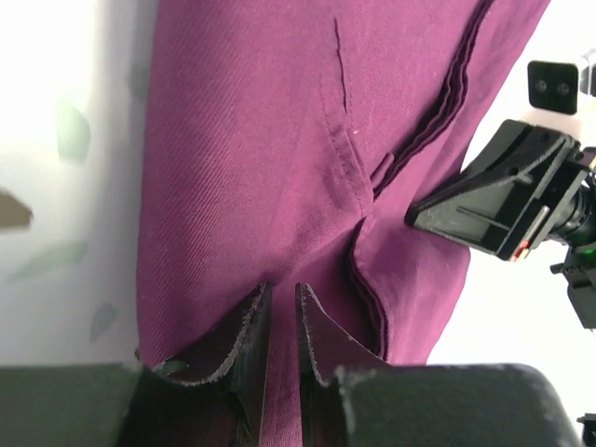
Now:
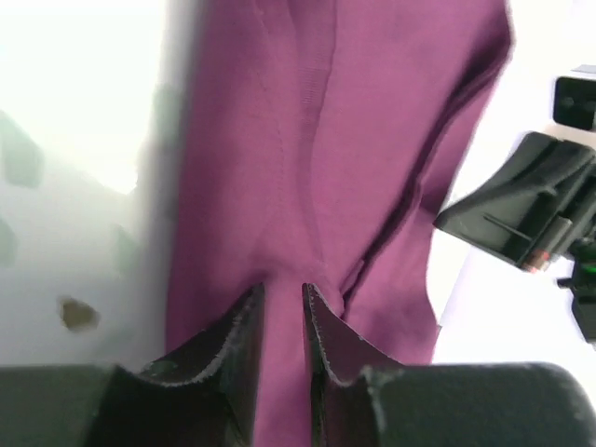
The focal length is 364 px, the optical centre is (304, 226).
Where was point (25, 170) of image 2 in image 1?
out of view
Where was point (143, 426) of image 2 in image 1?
on the gripper
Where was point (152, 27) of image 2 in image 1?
out of view
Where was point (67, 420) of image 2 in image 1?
on the gripper
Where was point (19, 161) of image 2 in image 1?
out of view
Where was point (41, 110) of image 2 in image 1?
out of view
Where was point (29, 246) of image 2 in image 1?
out of view
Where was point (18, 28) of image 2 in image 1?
out of view
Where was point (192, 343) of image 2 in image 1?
on the gripper
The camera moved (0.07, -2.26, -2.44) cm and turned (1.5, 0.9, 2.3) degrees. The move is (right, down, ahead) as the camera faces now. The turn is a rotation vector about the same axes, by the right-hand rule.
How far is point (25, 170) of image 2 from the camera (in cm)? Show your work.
In image 1: out of view, so can't triangulate
Estimated depth: about 6.7 cm
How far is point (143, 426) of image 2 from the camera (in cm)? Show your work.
In image 1: it moves with the camera, so can't triangulate
Estimated depth: about 3.8 cm
